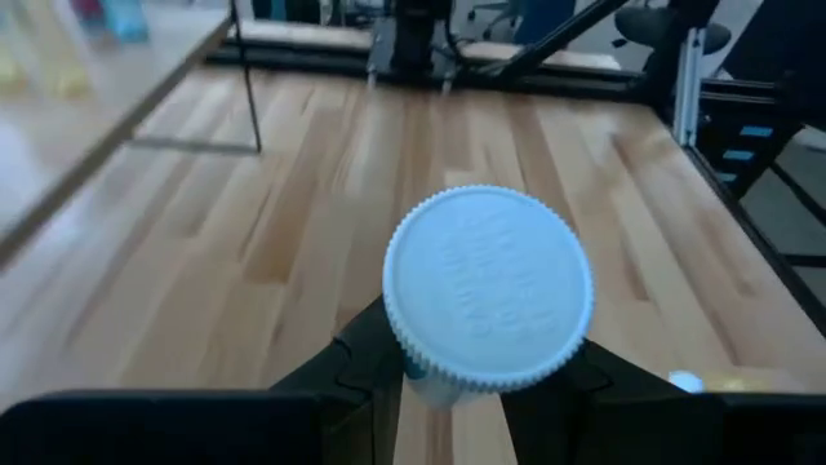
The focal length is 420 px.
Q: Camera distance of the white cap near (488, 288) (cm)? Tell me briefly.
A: In camera coordinates, the white cap near (488, 288) has a depth of 6.6 cm.
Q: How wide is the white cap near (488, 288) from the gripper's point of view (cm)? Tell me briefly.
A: The breadth of the white cap near (488, 288) is about 3.3 cm.
